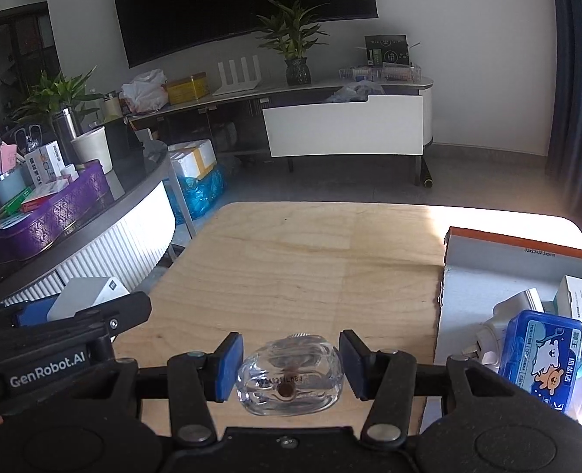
How far is the point at (324, 248) from where the picture was taken? Reply in plain English.

By my estimate, the point at (324, 248) is 15.5 inches from the camera.

Say the depth of the point at (153, 376). Reply in plain English.

Along the camera's viewing axis, the point at (153, 376) is 3.2 inches out.

What is the direct line distance between the point at (74, 444) and the point at (153, 376)? Reply in plain English.

The Euclidean distance from the point at (74, 444) to the point at (153, 376) measures 1.5 inches.

Between the point at (184, 96) and the point at (406, 275), which is at greater depth? Reply in plain English.

For the point at (184, 96) versus the point at (406, 275), the deeper object is the point at (184, 96).

Is the point at (408, 95) less than 80 inches away from where the picture was taken? Return a boolean.

True

